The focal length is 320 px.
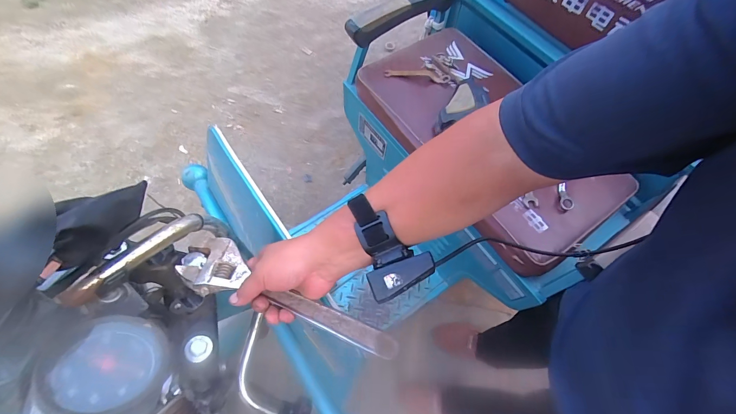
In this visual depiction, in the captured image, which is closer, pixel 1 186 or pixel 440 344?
pixel 440 344

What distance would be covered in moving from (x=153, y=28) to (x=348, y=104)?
60.22 inches

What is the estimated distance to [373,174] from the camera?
101.1 cm

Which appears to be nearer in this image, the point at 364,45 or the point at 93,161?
the point at 364,45

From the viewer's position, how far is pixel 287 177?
53.28 inches

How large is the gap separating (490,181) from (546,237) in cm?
41.2

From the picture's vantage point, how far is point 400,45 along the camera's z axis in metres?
1.58

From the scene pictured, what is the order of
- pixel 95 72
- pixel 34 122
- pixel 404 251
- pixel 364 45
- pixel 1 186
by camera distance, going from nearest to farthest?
1. pixel 404 251
2. pixel 364 45
3. pixel 1 186
4. pixel 34 122
5. pixel 95 72

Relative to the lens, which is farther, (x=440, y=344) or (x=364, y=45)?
(x=440, y=344)

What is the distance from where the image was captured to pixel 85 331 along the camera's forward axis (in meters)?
0.28

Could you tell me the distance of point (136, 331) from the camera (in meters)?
0.30

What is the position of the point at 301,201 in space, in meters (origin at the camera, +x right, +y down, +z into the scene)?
(-0.273, -0.023, 1.301)

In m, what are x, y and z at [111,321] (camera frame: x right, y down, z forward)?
(-0.238, 0.106, 0.294)

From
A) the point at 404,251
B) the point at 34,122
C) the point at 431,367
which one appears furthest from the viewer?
the point at 34,122

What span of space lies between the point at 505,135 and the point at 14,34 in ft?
8.04

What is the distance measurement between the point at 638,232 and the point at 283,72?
154.6 cm

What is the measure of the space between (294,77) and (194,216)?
1368 millimetres

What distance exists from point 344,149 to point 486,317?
872 mm

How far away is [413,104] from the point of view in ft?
2.39

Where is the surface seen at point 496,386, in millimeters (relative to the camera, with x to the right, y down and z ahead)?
(354, 497, 874)

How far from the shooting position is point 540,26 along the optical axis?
0.67 metres

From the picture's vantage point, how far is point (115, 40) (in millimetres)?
1602

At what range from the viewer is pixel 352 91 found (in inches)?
32.31
